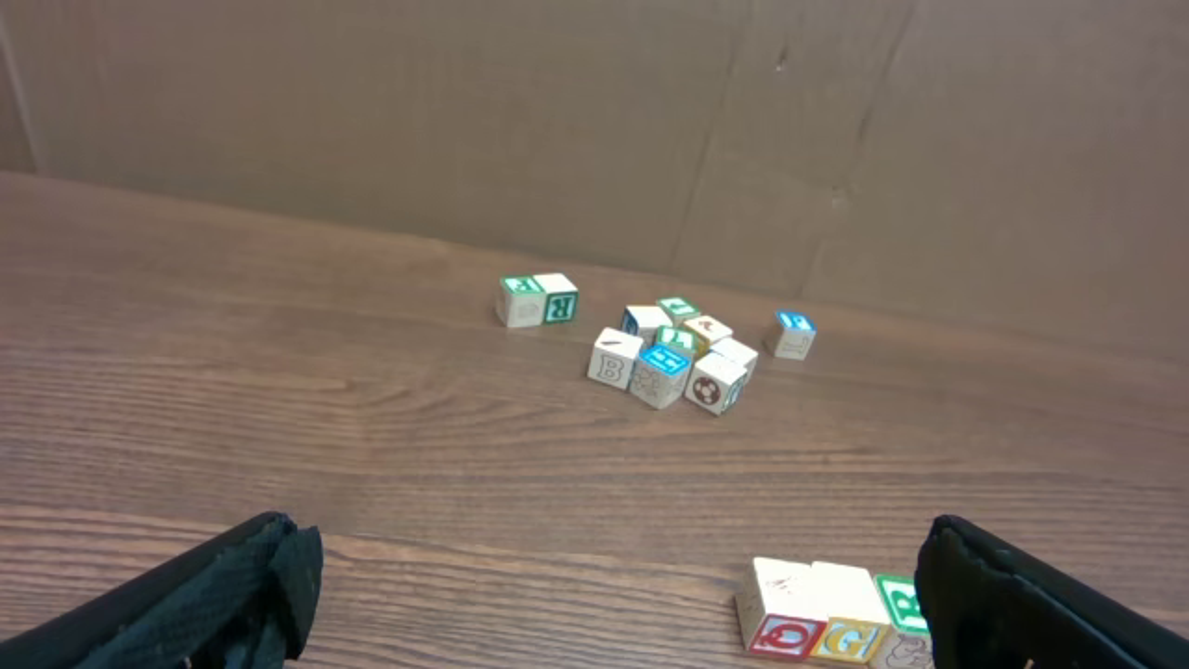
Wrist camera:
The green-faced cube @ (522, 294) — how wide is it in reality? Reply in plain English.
It's about 3.8 cm across.
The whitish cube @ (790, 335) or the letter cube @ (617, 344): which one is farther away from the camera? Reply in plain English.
The whitish cube, by depth.
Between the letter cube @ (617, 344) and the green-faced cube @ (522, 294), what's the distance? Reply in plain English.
~9.2 cm
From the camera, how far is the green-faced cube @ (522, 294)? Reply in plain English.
The green-faced cube @ (522, 294) sits about 47.6 cm away.
